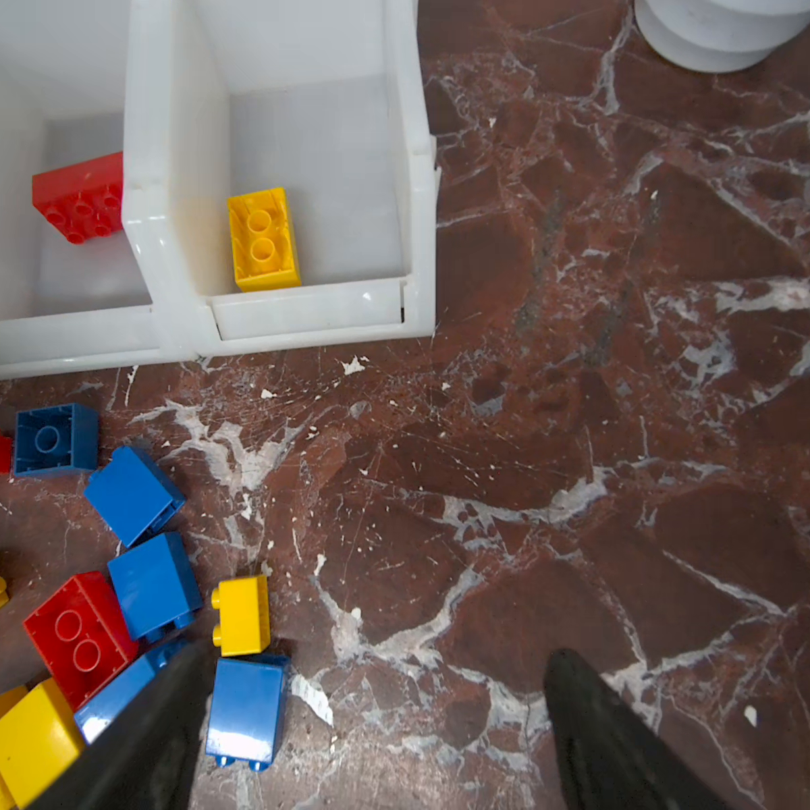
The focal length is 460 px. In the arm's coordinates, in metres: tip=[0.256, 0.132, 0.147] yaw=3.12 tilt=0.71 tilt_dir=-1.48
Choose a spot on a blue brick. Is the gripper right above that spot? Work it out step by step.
Blue brick: pixel (154, 583)
Spot straight below the gripper: (392, 582)
Offset right in the picture ≈ -0.115 m
Offset up in the picture ≈ 0.001 m
Picture right, in the arm's axes = (cos(yaw), sin(yaw)) = (cos(3.12), sin(3.12)) = (-1.000, 0.022)
Picture up, in the arm's axes = (-sin(yaw), cos(yaw)) = (-0.022, -1.000)
Move = offset right · picture right + offset up · picture up = -0.115 · (-1.000, 0.022) + 0.001 · (-0.022, -1.000) = (0.115, -0.004) m
New position = tip + move = (0.256, 0.132) + (0.115, -0.004) = (0.371, 0.128) m
Distance to move = √(0.115² + (-0.004)²) = 0.115 m
Lined up (within 0.02 m)? 0.115 ≥ 0.02, so no
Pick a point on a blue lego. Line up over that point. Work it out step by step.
Blue lego: pixel (132, 493)
Spot straight below the gripper: (392, 582)
Offset right in the picture ≈ -0.132 m
Offset up in the picture ≈ 0.041 m
Picture right, in the arm's axes = (cos(yaw), sin(yaw)) = (cos(3.12), sin(3.12)) = (-1.000, 0.022)
Picture up, in the arm's axes = (-sin(yaw), cos(yaw)) = (-0.022, -1.000)
Move = offset right · picture right + offset up · picture up = -0.132 · (-1.000, 0.022) + 0.041 · (-0.022, -1.000) = (0.131, -0.044) m
New position = tip + move = (0.256, 0.132) + (0.131, -0.044) = (0.387, 0.088) m
Distance to move = √(0.131² + (-0.044)²) = 0.138 m
Lined up before the move (within 0.02 m)? 0.138 ≥ 0.02, so no
